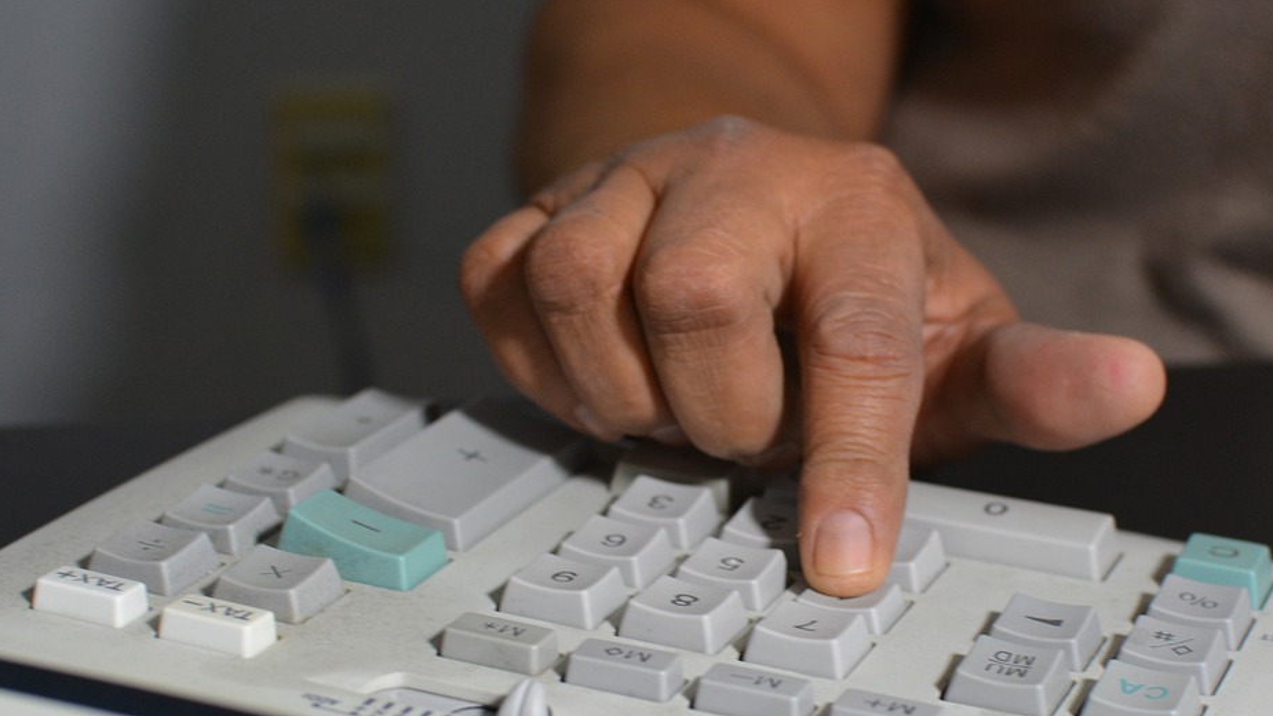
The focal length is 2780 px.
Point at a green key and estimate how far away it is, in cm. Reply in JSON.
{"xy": [364, 541], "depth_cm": 37.3}
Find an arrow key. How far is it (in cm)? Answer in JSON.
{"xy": [1050, 628], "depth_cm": 35.5}
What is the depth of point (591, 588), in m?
0.362
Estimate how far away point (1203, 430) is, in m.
0.470
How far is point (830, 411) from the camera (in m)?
0.398
